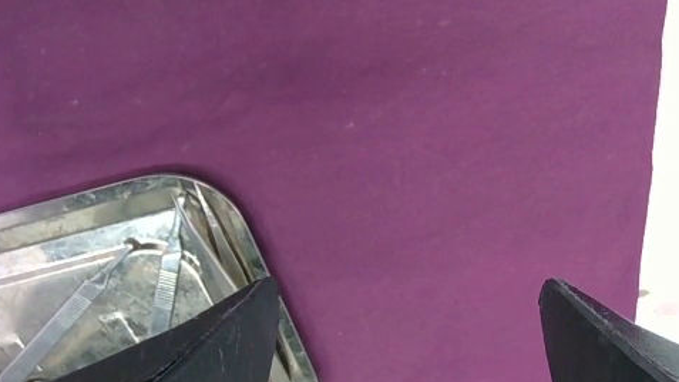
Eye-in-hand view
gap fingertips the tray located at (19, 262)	22.5 centimetres.
